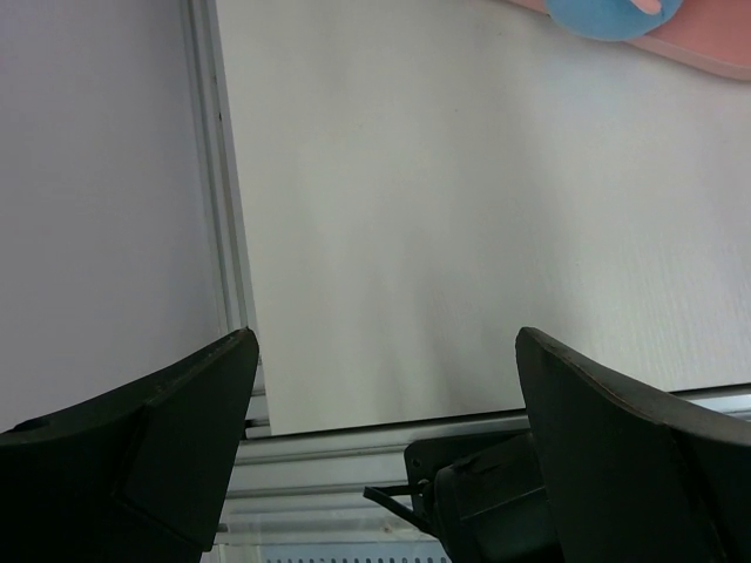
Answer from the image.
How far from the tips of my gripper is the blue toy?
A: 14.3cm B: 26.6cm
B
